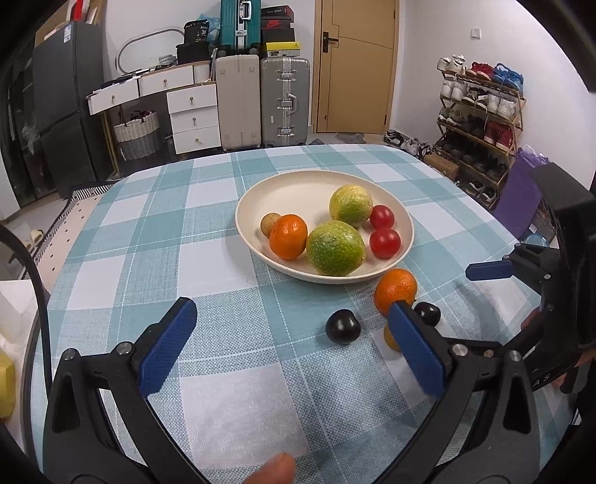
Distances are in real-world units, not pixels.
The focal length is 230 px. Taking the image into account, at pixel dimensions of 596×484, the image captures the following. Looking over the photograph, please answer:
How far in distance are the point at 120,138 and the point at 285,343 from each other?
1786 mm

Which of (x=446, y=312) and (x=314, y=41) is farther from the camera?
(x=314, y=41)

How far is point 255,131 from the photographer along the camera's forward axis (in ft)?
5.040

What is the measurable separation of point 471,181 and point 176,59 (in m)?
2.329

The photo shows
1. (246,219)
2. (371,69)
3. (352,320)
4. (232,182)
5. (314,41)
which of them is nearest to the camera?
(352,320)

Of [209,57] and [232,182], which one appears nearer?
[232,182]

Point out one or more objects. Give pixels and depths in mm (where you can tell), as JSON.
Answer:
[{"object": "cream plate", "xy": [260, 193], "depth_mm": 288}, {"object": "shoe rack", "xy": [480, 123]}, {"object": "checked tablecloth", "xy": [156, 238], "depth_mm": 247}]

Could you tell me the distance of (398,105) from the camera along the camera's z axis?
2.054 meters

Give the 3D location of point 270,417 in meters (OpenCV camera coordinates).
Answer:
(-0.014, 0.122, 0.114)

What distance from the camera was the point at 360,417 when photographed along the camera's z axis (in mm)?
113

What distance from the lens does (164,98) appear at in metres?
1.352

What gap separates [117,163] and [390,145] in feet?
7.978

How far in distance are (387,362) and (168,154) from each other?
6.230 feet

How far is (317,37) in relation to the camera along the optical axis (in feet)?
4.935

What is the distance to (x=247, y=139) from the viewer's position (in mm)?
1561

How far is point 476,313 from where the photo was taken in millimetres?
167

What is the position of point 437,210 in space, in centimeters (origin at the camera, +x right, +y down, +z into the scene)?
(22.9, -3.6, 30.9)

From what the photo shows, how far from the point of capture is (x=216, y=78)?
1.203 metres
